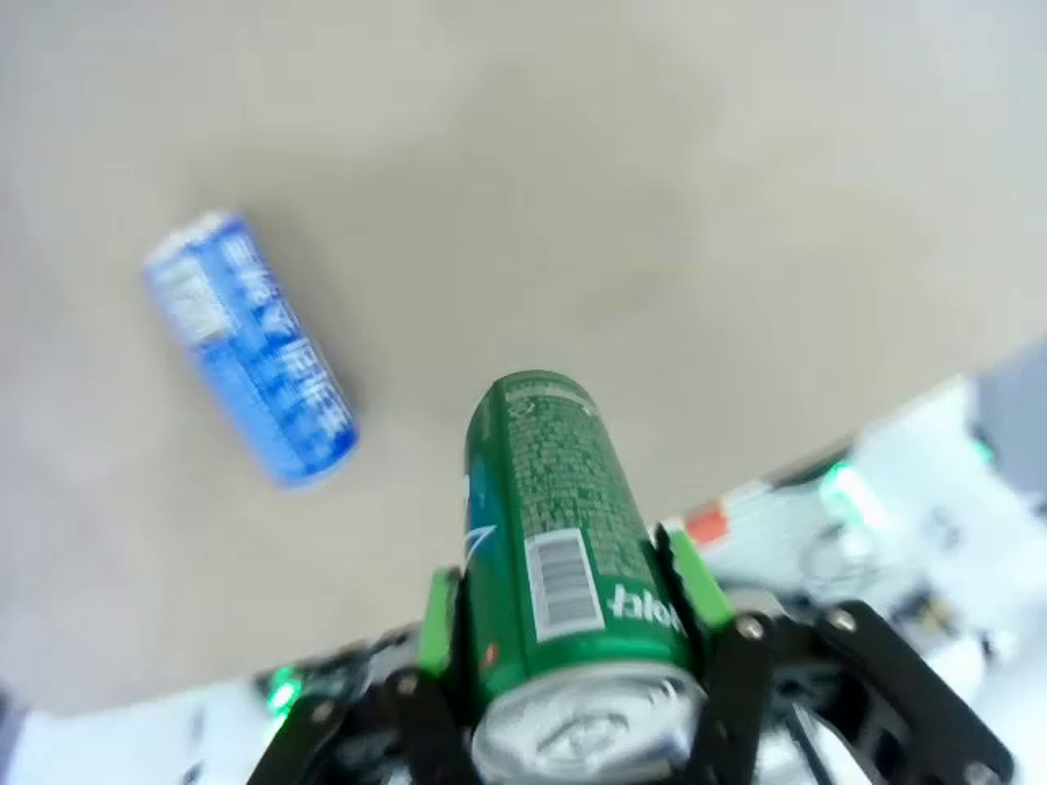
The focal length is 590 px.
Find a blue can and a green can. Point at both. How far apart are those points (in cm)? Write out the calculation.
Blue can: pixel (254, 347), depth ≈ 24.0 cm
Green can: pixel (548, 542), depth ≈ 12.7 cm
Offset across the image ≈ 13.5 cm
Depth offset = 24.0 − 12.7 = 11.3 cm
Straight-line distance = √(offset across the image² + depth offset²) = √(13.5² + 11.3²) = 17.6 cm
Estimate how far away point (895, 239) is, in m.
0.300
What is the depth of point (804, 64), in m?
0.242
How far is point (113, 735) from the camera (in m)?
0.570
